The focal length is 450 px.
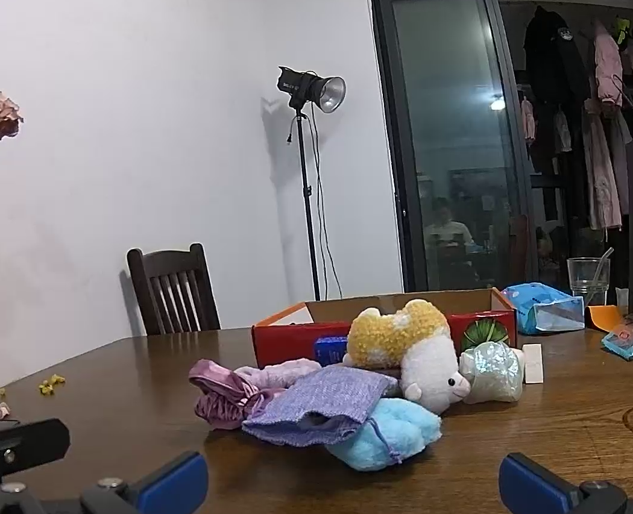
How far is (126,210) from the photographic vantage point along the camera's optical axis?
1208mm

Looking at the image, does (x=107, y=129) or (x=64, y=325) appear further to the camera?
(x=107, y=129)

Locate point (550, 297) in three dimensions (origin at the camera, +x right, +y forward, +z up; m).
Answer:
(0.361, 0.626, -0.050)

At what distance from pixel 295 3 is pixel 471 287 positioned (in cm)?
184.2

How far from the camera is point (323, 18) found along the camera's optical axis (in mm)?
2190

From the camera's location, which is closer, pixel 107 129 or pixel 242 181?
pixel 107 129

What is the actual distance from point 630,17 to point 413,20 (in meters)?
1.50

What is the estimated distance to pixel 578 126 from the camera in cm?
289.4

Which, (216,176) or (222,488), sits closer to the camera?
(222,488)

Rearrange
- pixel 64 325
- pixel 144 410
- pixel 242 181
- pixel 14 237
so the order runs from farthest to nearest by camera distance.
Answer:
pixel 242 181
pixel 64 325
pixel 14 237
pixel 144 410

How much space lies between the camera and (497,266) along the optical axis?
7.187 feet

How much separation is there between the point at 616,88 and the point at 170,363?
279.7 centimetres

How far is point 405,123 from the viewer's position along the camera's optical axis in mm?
2186

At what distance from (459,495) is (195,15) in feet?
6.22

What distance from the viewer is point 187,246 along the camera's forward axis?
150.2 centimetres

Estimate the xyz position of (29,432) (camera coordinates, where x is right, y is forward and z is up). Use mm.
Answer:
(-122, 148, -65)

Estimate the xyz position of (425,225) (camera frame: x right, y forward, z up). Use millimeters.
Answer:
(548, 2244, 173)

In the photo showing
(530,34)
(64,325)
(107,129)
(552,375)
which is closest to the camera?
(552,375)

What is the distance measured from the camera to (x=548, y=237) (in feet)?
10.93

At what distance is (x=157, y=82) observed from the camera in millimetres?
1374

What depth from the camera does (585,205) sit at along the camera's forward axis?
300.4 centimetres

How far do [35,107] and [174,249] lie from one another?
68.1 cm

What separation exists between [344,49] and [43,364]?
199.9 centimetres
